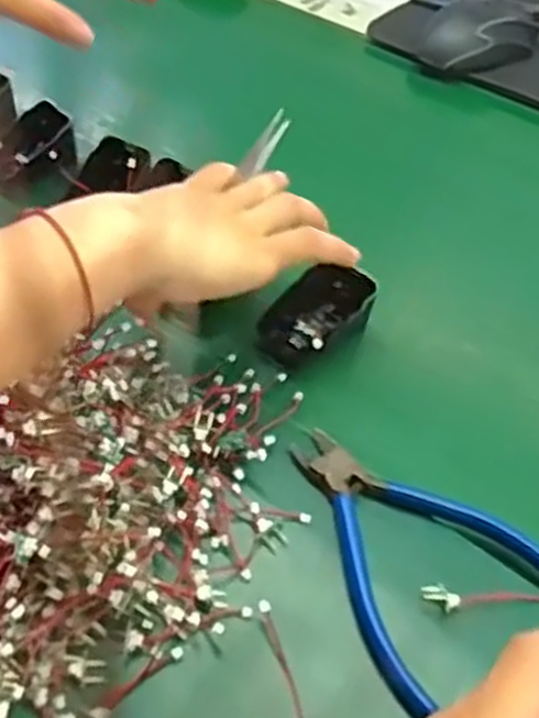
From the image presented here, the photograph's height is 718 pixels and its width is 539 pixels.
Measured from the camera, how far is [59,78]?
3.499 ft

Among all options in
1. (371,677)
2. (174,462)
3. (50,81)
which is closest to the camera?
(371,677)

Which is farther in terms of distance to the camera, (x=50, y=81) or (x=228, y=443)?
(x=50, y=81)

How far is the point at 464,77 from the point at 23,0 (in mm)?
414

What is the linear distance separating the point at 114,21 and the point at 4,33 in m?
0.14

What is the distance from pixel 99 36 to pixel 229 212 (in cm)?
72.8

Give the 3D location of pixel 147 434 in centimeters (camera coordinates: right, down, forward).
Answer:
(-6.2, 3.8, 42.5)

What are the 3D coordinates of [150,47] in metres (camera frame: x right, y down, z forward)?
(-0.156, -0.406, 1.066)

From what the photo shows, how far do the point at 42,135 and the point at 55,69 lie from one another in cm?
51.1

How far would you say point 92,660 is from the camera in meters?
0.38

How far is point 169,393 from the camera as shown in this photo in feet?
1.52

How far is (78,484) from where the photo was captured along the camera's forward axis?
0.38 meters

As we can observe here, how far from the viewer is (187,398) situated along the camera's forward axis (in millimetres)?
465

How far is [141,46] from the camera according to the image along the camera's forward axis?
106.3cm

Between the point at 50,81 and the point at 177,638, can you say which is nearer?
the point at 177,638

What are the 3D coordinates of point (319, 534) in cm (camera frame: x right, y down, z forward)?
(2.3, 8.6, 42.9)

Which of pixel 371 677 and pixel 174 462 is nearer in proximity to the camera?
pixel 371 677

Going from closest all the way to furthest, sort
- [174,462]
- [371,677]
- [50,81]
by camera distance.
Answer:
[371,677] < [174,462] < [50,81]

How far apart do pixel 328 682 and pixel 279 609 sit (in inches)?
1.52

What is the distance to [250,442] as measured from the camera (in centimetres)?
44.9

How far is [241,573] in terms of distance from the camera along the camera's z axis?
418 millimetres

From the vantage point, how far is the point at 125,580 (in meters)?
0.39

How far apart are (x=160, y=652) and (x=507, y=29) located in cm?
59.3
